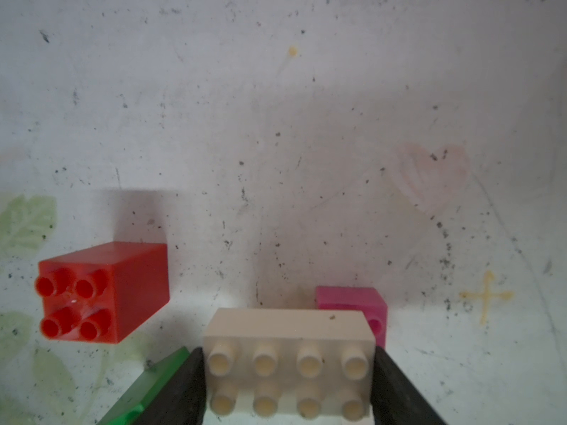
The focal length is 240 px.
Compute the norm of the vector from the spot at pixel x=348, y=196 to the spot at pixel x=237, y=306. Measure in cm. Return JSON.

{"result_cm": 8.2}

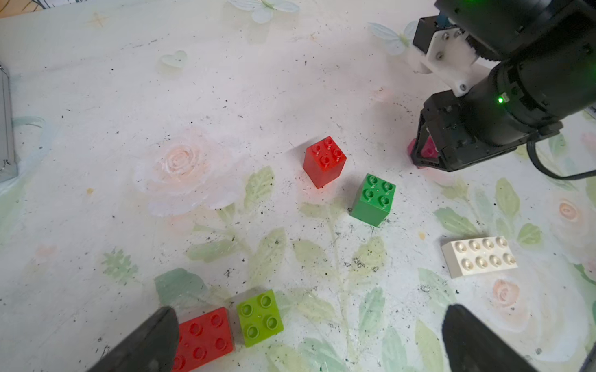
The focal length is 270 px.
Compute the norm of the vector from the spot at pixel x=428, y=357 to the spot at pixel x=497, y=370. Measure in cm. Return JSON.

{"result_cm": 20.5}

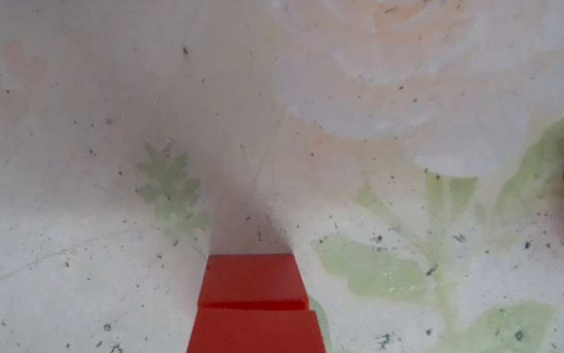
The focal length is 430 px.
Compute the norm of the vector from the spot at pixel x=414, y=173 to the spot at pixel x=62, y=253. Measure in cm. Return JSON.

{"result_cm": 13.2}

